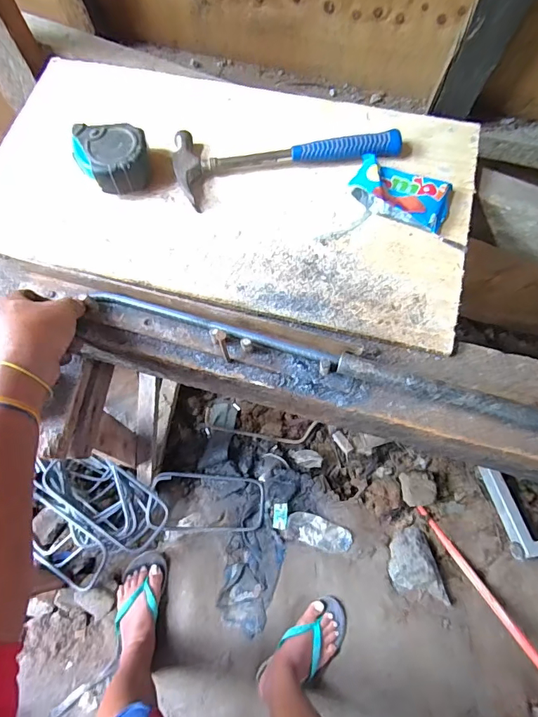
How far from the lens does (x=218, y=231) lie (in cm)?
48.7

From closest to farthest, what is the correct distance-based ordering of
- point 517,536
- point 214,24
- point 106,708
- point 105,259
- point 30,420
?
1. point 30,420
2. point 105,259
3. point 214,24
4. point 106,708
5. point 517,536

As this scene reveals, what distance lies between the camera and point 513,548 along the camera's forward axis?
3.411 ft

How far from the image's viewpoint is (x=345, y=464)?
126.5 centimetres

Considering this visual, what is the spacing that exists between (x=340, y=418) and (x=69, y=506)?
864 millimetres

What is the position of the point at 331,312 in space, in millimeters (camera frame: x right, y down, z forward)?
(67, -49, 450)

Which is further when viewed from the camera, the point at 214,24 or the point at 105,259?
the point at 214,24

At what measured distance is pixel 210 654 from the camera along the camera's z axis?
3.398 ft

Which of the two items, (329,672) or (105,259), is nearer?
(105,259)

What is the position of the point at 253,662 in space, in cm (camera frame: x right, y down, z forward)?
(-3.8, 74.0, 103.3)

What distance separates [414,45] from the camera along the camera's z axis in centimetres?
63.1

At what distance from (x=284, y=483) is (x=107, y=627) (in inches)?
22.08

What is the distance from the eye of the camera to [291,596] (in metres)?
1.081

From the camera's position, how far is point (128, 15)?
2.344 feet

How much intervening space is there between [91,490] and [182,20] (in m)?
1.060

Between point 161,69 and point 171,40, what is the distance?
183 mm

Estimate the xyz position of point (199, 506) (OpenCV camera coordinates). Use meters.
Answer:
(-0.191, 0.407, 1.163)

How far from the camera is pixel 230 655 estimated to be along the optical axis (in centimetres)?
103.6

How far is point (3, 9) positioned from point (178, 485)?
3.366 ft

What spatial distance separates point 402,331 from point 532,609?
3.326ft

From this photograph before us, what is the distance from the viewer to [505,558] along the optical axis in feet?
3.567

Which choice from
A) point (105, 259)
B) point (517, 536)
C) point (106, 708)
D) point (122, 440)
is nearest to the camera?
point (105, 259)

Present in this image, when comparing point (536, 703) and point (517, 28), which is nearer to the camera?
point (517, 28)
